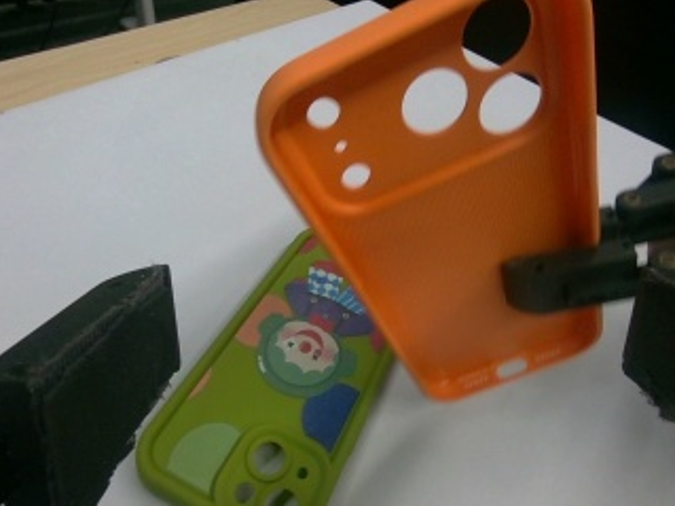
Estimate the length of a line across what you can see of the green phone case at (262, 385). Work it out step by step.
Actual span ≈ 7.6 cm
Edge pixels: (212, 346), (351, 454)
Apparent span = sqrt((351 - 212)^2 + (454 - 346)^2) = 176 px
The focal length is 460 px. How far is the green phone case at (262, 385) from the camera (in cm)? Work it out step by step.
Depth = focal length * actual span / apparent span = 460 * 7.6 / 176 = 19.9 cm
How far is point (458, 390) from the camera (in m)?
0.187
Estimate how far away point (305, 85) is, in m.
0.100
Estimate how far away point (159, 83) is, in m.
0.344
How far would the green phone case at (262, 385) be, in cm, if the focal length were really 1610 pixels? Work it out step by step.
Depth = focal length * actual span / apparent span = 1610 * 7.6 / 176 = 69.5 cm
